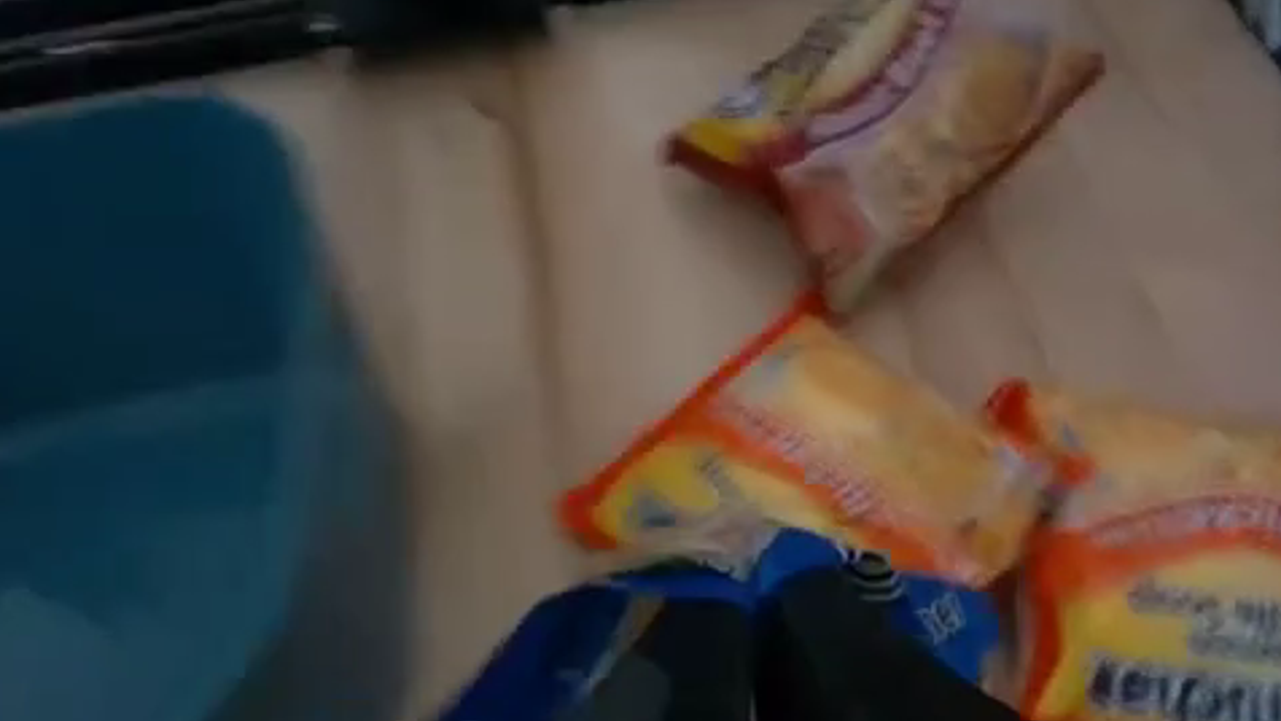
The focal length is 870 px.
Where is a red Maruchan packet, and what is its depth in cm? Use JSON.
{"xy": [894, 149], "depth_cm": 30.3}
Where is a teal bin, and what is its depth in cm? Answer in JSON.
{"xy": [103, 429], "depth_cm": 31.9}
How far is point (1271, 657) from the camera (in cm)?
23.1
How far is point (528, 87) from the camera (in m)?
0.401
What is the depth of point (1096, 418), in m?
0.261
